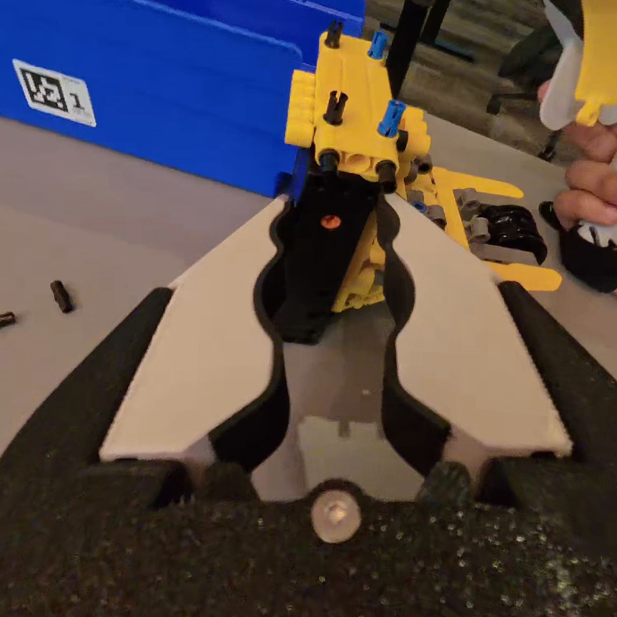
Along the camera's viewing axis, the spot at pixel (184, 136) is twenty-four centimetres out.
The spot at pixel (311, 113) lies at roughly twelve centimetres from the camera.
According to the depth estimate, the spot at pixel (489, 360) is eight centimetres from the camera.
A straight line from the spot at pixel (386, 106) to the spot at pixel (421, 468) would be ten centimetres long.
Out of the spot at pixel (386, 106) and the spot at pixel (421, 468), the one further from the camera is the spot at pixel (386, 106).
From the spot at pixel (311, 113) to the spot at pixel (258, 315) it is seven centimetres.
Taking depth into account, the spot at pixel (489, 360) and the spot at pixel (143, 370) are six centimetres apart.
